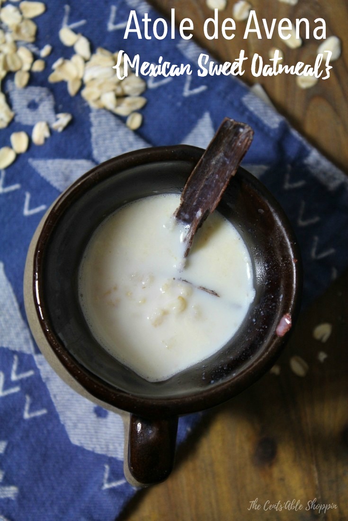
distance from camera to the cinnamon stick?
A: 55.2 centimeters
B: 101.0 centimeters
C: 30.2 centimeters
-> C
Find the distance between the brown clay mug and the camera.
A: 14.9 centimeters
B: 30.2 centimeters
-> B
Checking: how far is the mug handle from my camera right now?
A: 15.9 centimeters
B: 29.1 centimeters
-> B
